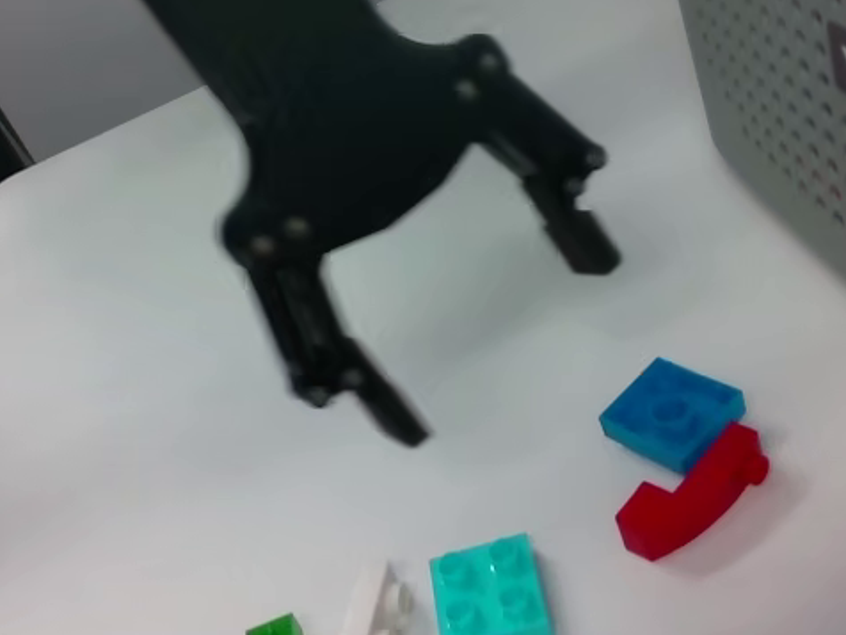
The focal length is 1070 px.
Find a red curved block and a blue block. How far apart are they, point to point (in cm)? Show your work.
Red curved block: pixel (660, 522), depth ≈ 31.3 cm
Blue block: pixel (672, 411), depth ≈ 34.5 cm
Offset across the image ≈ 3.0 cm
Depth offset = 34.5 − 31.3 = 3.2 cm
Distance = √(offset across the image² + depth offset²) = √(3.0² + 3.2²) = 4.4 cm
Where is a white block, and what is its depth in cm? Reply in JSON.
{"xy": [379, 607], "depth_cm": 32.4}
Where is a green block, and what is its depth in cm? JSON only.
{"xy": [278, 632], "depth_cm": 33.2}
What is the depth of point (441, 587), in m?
0.33
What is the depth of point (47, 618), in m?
0.39
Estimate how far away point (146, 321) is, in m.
0.52
